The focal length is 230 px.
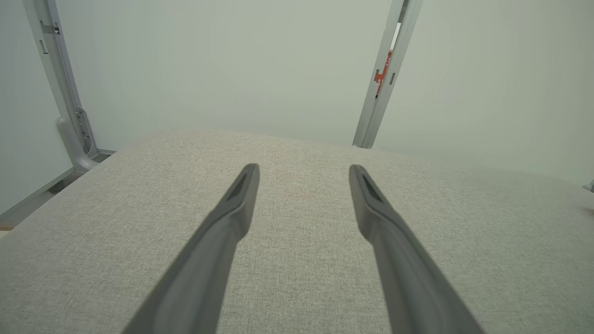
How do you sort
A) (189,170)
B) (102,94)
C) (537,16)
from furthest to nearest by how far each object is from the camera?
(102,94) > (537,16) > (189,170)

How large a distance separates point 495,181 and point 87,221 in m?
0.66

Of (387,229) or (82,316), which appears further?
(82,316)

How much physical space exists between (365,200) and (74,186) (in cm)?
39.7

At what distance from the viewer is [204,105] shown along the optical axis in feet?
2.51

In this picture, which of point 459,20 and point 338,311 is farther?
point 459,20

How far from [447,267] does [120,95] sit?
977mm

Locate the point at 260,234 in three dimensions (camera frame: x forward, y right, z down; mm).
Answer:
(247, -39, 82)

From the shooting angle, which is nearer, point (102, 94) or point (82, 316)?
point (82, 316)

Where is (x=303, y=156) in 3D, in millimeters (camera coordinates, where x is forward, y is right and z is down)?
(409, 12, -6)

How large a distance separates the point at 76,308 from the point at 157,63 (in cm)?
72.9

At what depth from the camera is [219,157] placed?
1.213 ft

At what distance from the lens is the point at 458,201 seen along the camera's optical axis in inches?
13.76

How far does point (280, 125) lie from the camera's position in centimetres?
78.9

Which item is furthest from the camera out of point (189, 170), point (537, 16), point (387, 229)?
point (537, 16)

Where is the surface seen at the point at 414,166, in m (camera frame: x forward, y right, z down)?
(0.444, 0.231, 0.013)

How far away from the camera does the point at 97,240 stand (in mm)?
219

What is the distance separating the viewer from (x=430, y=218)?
0.996ft

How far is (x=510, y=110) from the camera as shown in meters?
0.73

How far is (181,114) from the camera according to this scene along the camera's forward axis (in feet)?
2.56

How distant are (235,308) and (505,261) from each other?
305mm

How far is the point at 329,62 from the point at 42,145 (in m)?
0.87

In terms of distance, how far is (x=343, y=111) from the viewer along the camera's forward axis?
758 mm
